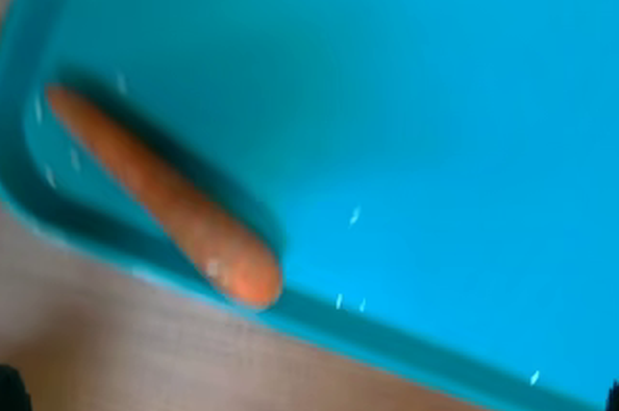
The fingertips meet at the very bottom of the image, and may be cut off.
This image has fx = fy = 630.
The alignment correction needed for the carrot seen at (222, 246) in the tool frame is 4.0 centimetres to the left and 6.6 centimetres down.
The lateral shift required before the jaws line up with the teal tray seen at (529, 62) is 9.0 centimetres to the right.
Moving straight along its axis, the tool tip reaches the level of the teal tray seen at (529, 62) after 19.2 centimetres.
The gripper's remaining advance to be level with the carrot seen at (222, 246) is 14.9 centimetres.
